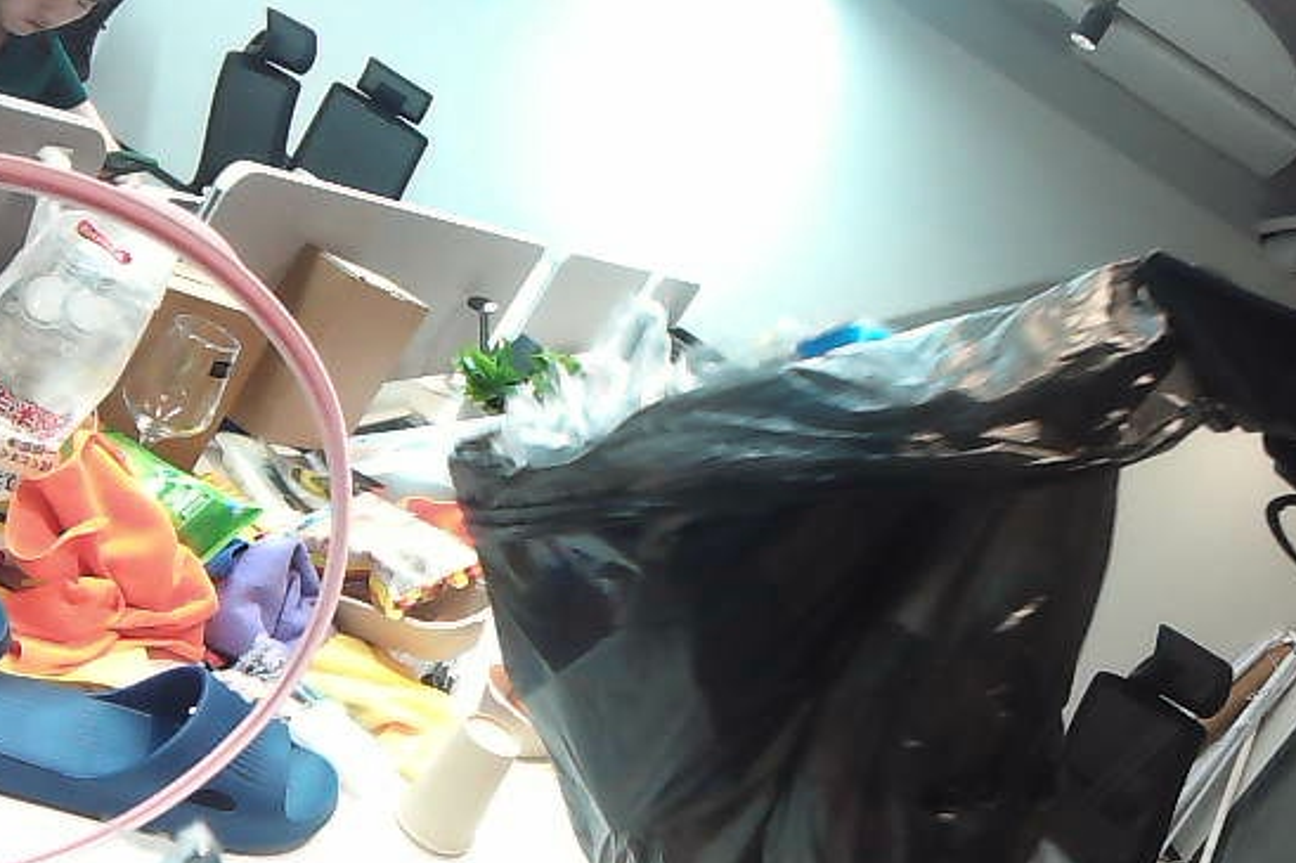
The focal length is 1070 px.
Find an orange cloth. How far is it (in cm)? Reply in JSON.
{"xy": [117, 582], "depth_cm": 85.1}
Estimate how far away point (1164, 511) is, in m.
5.056
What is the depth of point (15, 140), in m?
0.809
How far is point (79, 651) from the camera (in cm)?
81.6
